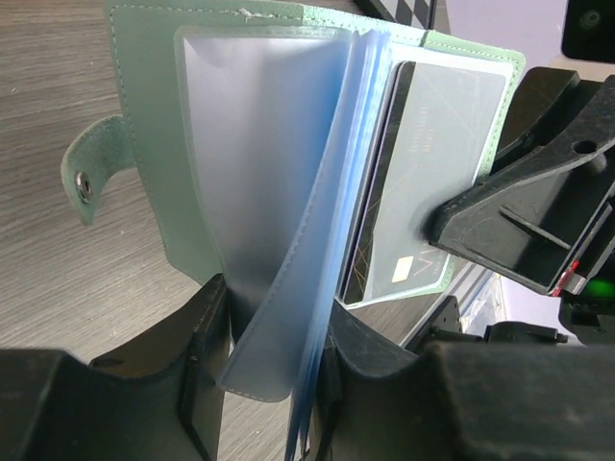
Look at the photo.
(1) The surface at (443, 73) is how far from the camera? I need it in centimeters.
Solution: approximately 13.0 centimeters
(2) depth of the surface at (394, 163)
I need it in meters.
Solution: approximately 0.136 meters
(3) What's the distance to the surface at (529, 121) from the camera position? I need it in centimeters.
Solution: approximately 20.1 centimeters
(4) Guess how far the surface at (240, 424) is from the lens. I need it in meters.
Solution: approximately 0.320 meters
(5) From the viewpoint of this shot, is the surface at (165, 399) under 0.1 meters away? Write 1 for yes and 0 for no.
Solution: 1
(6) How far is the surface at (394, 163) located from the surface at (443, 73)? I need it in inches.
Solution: approximately 1.2 inches
